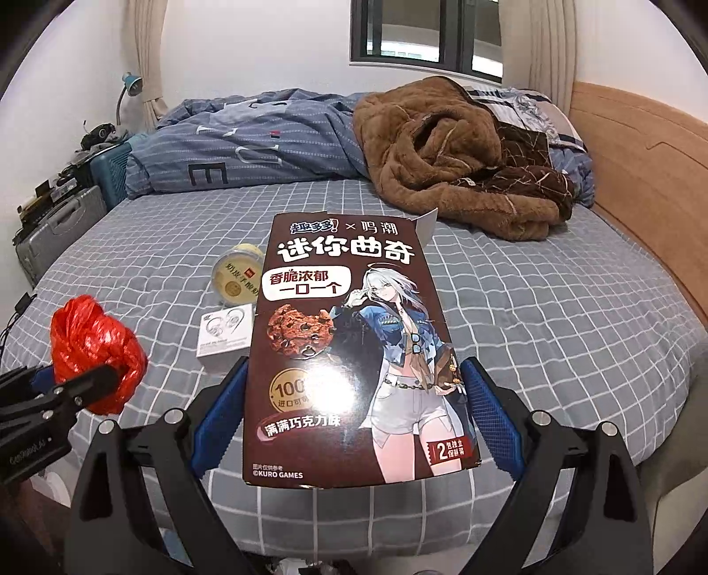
**Question:** Is the camera more than 40 cm away from point <452, 476>?
**Answer:** no

**Question:** Give the 3D distance separating the little white earphone box seen at <224, 334> and the pale yellow yogurt cup seen at <235, 274>. I need it in cm. Round it.
**Answer:** 9 cm

**Question:** Say the depth of the pale yellow yogurt cup seen at <235, 274>. I need it in cm. Round it.
**Answer:** 34 cm

**Question:** Give me the range from the camera to the little white earphone box seen at <224, 334>. I need it in cm. Round it.
**Answer:** 28 cm

**Question:** Which one's nearer, point <436, 515> or the wide cookie box seen at <354, 345>?
**Answer:** the wide cookie box seen at <354, 345>

**Question:** Check whether the distance from the camera to point <269, 124> exceeds 200 cm.
**Answer:** no

